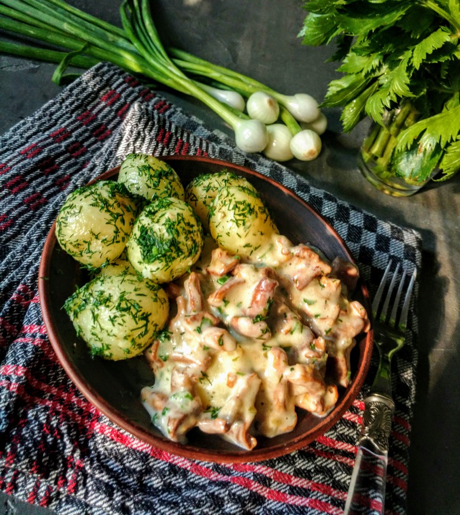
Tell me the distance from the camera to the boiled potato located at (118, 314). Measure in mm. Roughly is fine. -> Around 370 millimeters
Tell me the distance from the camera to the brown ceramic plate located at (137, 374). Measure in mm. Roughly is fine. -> Around 396 millimeters
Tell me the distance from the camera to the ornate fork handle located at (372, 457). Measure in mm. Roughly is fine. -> Around 414 millimeters
